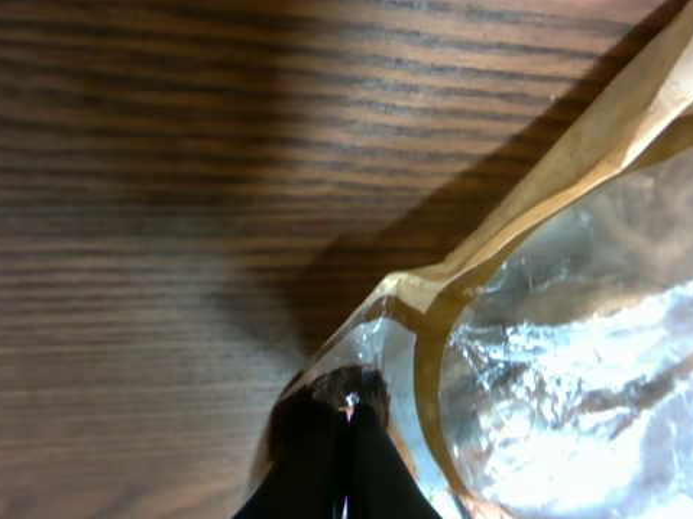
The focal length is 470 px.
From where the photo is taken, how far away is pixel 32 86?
73 millimetres

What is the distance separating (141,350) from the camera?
0.105m

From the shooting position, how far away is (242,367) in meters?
0.112

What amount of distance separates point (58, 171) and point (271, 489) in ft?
0.211

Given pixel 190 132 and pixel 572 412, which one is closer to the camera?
pixel 190 132

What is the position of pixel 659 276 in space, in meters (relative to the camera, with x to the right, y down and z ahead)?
(0.059, 0.003, 0.090)

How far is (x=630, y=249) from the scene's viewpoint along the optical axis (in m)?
0.086

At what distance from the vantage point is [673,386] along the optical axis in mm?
105

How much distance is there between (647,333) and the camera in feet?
0.315

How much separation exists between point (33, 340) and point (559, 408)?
113mm

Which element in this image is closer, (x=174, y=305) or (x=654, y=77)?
(x=654, y=77)

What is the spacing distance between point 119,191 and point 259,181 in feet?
0.083

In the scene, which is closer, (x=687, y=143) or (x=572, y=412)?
(x=687, y=143)

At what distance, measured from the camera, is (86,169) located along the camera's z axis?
82mm

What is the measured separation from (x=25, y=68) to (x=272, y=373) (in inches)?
3.09

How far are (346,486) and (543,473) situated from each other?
53 millimetres

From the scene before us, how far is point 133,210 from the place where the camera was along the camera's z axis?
0.285 feet

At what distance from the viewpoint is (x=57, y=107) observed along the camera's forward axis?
7.6cm

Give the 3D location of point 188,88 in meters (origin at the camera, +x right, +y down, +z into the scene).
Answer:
(-0.026, -0.028, 0.077)

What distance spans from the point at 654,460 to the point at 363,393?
0.078 metres

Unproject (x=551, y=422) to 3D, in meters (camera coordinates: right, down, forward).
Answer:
(0.044, 0.035, 0.100)
